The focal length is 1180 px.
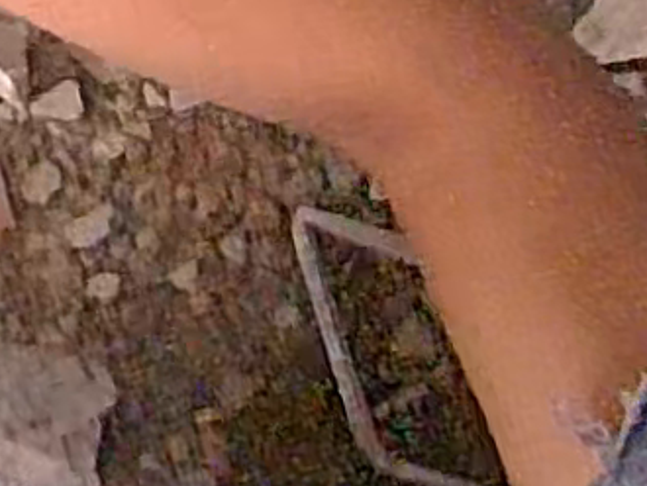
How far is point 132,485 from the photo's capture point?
682 millimetres

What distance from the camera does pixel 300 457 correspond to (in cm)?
67.5

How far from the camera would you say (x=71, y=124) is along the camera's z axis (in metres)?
0.67

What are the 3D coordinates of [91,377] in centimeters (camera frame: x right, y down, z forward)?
(-12.7, 7.2, 67.2)

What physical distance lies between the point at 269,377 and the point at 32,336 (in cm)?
13.3

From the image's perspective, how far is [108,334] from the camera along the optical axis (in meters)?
0.68

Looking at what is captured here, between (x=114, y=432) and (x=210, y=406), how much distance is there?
5.5 cm

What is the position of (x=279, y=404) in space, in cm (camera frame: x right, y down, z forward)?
(-2.4, 9.0, 67.7)

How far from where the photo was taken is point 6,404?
606 millimetres

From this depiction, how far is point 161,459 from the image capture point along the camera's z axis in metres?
0.68

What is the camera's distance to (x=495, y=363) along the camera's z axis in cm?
29.6

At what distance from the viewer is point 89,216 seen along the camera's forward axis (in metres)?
0.68

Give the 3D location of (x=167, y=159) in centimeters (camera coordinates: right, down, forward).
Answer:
(-8.8, -4.8, 67.3)

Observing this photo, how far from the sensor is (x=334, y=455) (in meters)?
0.67
